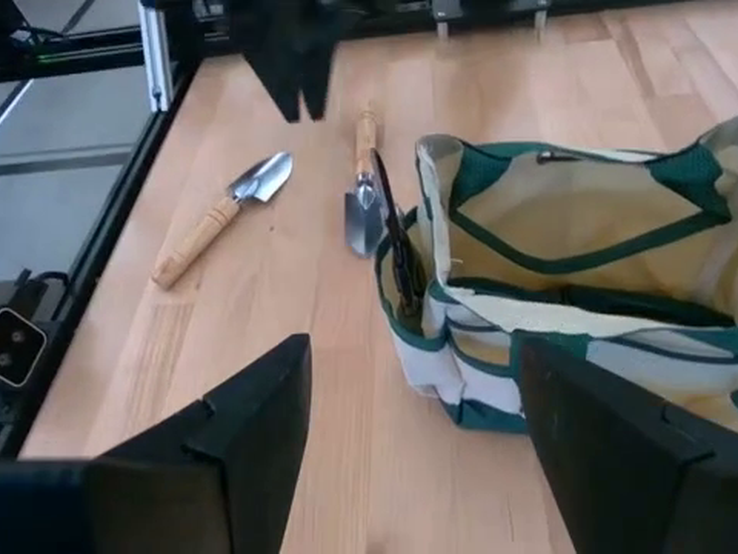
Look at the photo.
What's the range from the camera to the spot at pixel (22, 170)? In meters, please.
2.037 m
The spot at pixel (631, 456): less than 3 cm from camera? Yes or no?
no
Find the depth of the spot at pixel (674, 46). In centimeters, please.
48.3 cm
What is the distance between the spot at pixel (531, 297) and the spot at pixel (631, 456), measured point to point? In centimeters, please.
25.3 cm
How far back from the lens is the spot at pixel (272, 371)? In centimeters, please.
8.5 cm
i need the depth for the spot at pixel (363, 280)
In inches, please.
14.6 in
